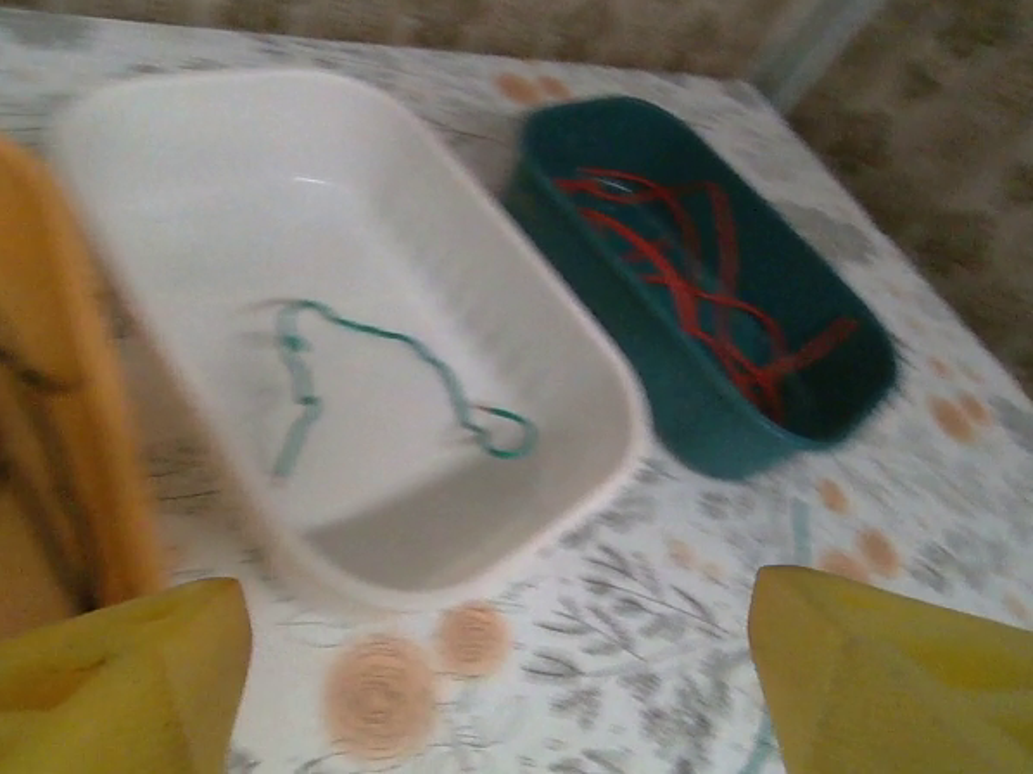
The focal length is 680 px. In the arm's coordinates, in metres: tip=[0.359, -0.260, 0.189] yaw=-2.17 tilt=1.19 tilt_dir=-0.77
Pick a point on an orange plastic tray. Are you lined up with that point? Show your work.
Orange plastic tray: at (31, 291)
Where the gripper would land if it went straight down: below the picture
Error right in the picture: about -0.129 m
Error up in the picture: about 0.149 m
Picture right, in the arm's axes = (cos(yaw), sin(yaw)) = (cos(-2.17), sin(-2.17)) = (-0.564, -0.826)
Picture up, in the arm's axes = (-sin(yaw), cos(yaw)) = (0.826, -0.564)
Move = error right * picture right + error up * picture up = -0.129 * (-0.564, -0.826) + 0.149 * (0.826, -0.564) = (0.196, 0.023) m
Goal = tip + move = (0.359, -0.260) + (0.196, 0.023) = (0.555, -0.237) m
Distance to move = sqrt(0.196^2 + 0.023^2) = 0.197 m
Lined up (within 0.02 m)? 0.197 >= 0.02, so no
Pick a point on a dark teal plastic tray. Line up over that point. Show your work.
Dark teal plastic tray: at (714, 446)
Where the gripper would land if it went straight down: below the picture
Error right in the picture: about 0.172 m
Error up in the picture: about 0.145 m
Picture right, in the arm's axes = (cos(yaw), sin(yaw)) = (cos(-2.17), sin(-2.17)) = (-0.564, -0.826)
Picture up, in the arm's axes = (-sin(yaw), cos(yaw)) = (0.826, -0.564)
Move = error right * picture right + error up * picture up = 0.172 * (-0.564, -0.826) + 0.145 * (0.826, -0.564) = (0.023, -0.224) m
Goal = tip + move = (0.359, -0.260) + (0.023, -0.224) = (0.382, -0.484) m
Distance to move = sqrt(0.023^2 + (-0.224)^2) = 0.225 m
Lined up before the move (within 0.02 m)? 0.225 >= 0.02, so no
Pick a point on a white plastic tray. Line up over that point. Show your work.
White plastic tray: at (221, 187)
Where the gripper would land if it went straight down: below the picture
Error right in the picture: about -0.081 m
Error up in the picture: about 0.243 m
Picture right, in the arm's axes = (cos(yaw), sin(yaw)) = (cos(-2.17), sin(-2.17)) = (-0.564, -0.826)
Picture up, in the arm's axes = (-sin(yaw), cos(yaw)) = (0.826, -0.564)
Move = error right * picture right + error up * picture up = -0.081 * (-0.564, -0.826) + 0.243 * (0.826, -0.564) = (0.246, -0.070) m
Goal = tip + move = (0.359, -0.260) + (0.246, -0.070) = (0.605, -0.330) m
Distance to move = sqrt(0.246^2 + (-0.070)^2) = 0.256 m
Lined up before the move (within 0.02 m)? 0.256 >= 0.02, so no
